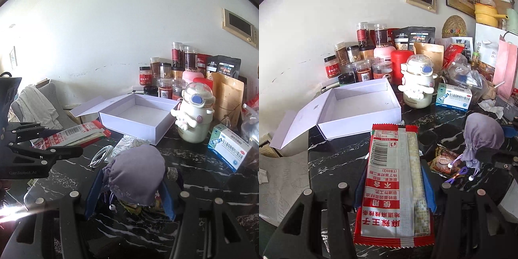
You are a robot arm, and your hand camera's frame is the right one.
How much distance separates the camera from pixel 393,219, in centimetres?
7.2 centimetres from the camera.
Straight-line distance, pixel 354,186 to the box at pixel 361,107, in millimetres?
~365 millimetres
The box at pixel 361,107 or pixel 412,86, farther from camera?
The more distant is the box at pixel 361,107.
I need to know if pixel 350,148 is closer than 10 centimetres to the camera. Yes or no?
no
